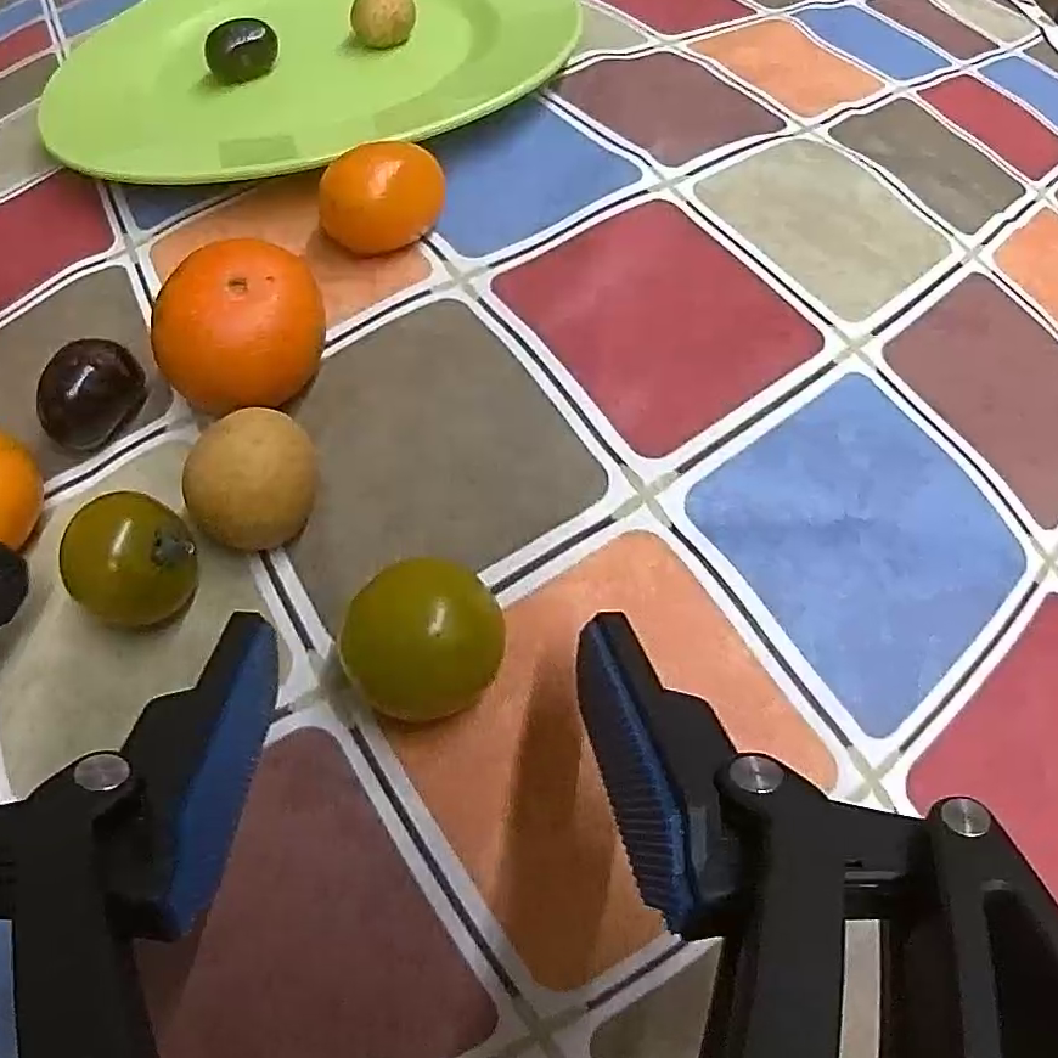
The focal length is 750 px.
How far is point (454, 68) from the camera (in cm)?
25.2
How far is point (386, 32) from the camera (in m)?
0.261
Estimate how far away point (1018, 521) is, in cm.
13.8
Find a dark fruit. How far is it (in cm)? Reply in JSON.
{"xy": [95, 382], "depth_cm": 16.2}
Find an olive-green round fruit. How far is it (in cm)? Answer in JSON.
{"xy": [128, 557], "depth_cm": 13.1}
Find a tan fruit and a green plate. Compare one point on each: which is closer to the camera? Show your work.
Tan fruit: pixel (249, 470), depth ≈ 13.9 cm
Green plate: pixel (135, 107), depth ≈ 26.1 cm
Comparison: 13.9 < 26.1
Closer to the camera: tan fruit
